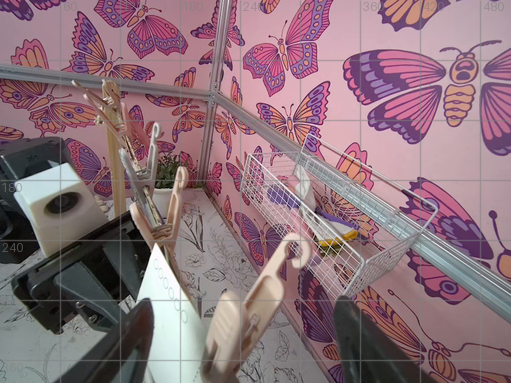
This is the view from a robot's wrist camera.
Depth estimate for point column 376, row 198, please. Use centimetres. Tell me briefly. Somewhere near 40.2 centimeters.
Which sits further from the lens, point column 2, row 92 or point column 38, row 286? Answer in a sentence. I'd go with point column 2, row 92.
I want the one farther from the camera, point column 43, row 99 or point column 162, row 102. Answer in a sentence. The more distant is point column 162, row 102.
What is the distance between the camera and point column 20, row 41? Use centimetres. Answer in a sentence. The camera is 51.2 centimeters from point column 20, row 41.
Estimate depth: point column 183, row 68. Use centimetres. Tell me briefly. Close to 75.7 centimeters.
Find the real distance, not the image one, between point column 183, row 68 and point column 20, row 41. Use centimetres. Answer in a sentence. The distance is about 42.6 centimeters.
